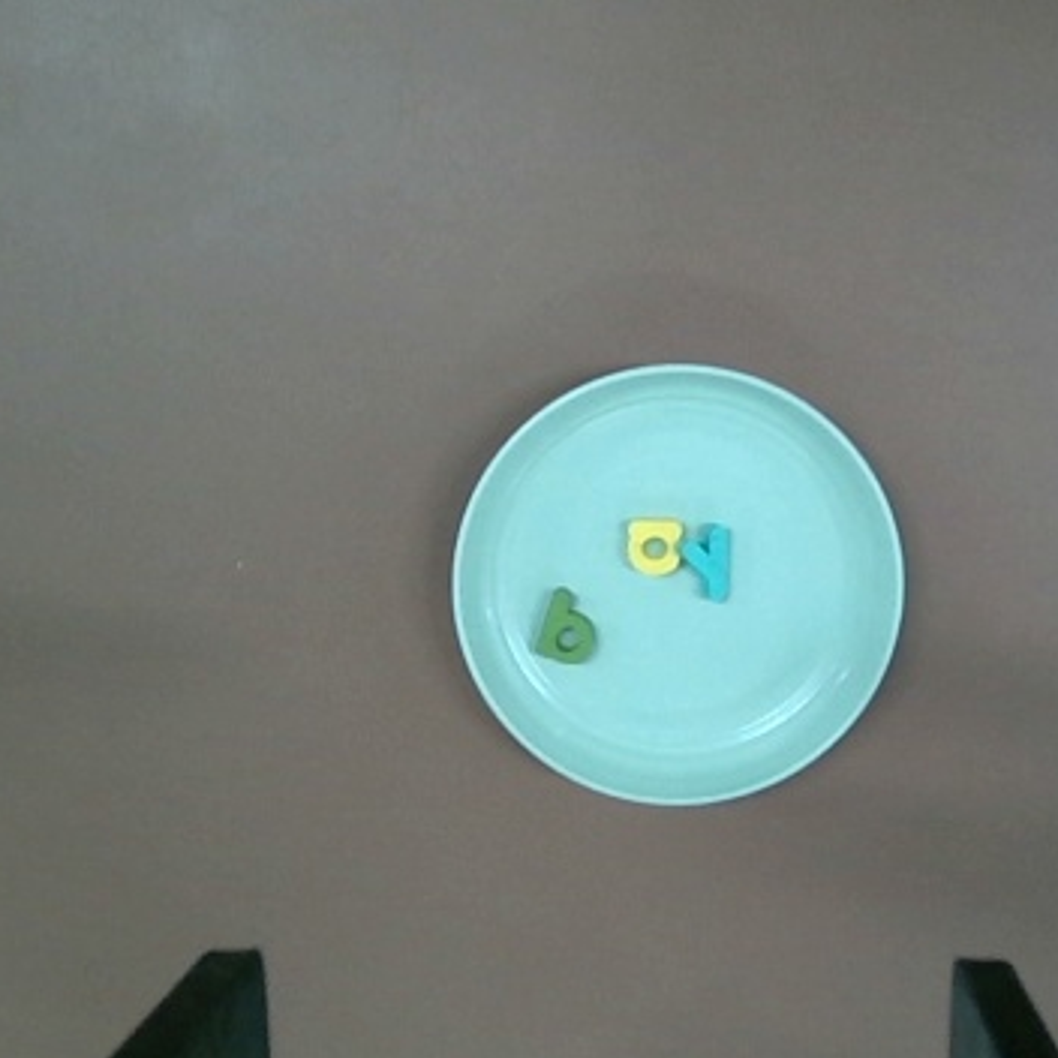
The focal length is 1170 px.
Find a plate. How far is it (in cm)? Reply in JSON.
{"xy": [680, 752], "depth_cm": 54.3}
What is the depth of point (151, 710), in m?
0.543
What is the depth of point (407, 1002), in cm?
57.3
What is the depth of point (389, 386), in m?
0.517
